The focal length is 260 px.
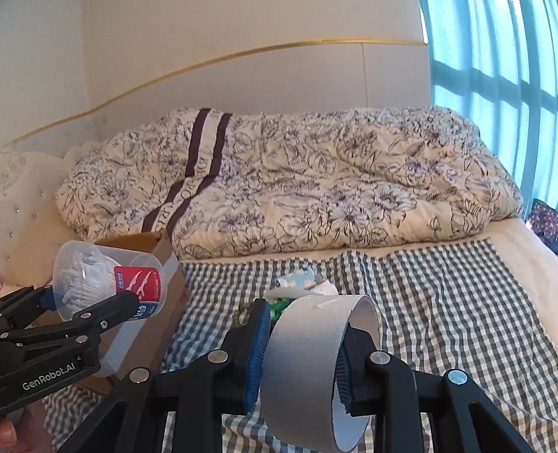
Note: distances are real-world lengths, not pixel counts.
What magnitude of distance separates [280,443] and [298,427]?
0.218m

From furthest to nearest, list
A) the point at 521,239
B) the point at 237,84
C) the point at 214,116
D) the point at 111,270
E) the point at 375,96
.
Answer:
1. the point at 237,84
2. the point at 375,96
3. the point at 214,116
4. the point at 521,239
5. the point at 111,270

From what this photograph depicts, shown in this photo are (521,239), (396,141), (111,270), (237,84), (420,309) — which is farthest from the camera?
(237,84)

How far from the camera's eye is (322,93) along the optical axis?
3.733ft

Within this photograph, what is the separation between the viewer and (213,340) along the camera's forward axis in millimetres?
407

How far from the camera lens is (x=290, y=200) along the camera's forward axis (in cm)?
64.7

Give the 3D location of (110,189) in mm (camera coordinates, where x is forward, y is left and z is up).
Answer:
(827, 631, 143)

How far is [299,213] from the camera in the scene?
0.598 m

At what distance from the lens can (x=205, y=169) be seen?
881 mm

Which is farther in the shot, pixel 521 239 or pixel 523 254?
pixel 521 239

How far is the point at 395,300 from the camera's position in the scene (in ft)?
1.340

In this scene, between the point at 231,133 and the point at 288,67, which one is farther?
the point at 288,67

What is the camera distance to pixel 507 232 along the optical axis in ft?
1.531

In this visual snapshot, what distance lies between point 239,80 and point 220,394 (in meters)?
1.373

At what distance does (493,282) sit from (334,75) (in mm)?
1104

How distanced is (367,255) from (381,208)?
0.380ft

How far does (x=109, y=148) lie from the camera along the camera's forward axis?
0.901 m

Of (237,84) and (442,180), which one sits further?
(237,84)

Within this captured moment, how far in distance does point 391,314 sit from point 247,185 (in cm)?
60.3

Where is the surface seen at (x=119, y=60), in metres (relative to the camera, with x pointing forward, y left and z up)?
(1.188, 1.028, 1.062)

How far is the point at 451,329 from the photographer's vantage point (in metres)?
0.317

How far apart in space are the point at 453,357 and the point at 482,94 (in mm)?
1432

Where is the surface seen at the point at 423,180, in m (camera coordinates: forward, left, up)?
(0.577, -0.357, 0.119)
